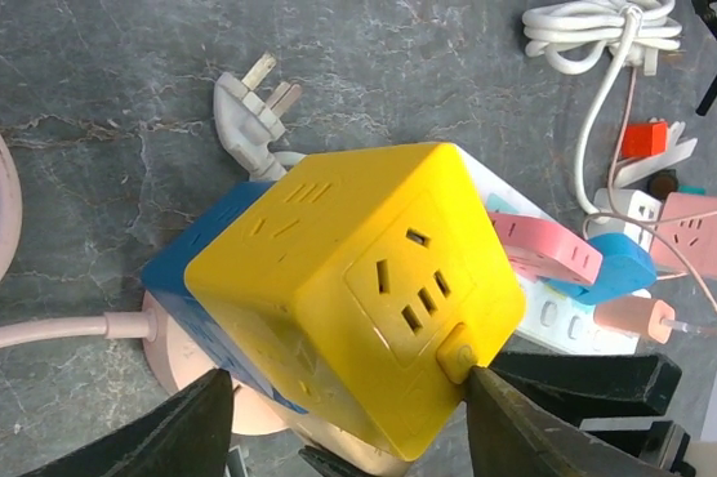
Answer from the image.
Copying the photo's arrangement of the yellow cube adapter and the white power strip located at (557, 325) onto a shelf, which side would the yellow cube adapter occupy, left or right?
left
With the camera turned upside down around its lens axis, which side of the white power strip would the yellow cube adapter be on, left or right?
right
Rebuilding this photo as paper cutout layers, should the white power strip be placed in front of the yellow cube adapter?
no
If the camera faces along -z, as in OpenGL, which would have the larger z coordinate, the yellow cube adapter or the white power strip?
the yellow cube adapter
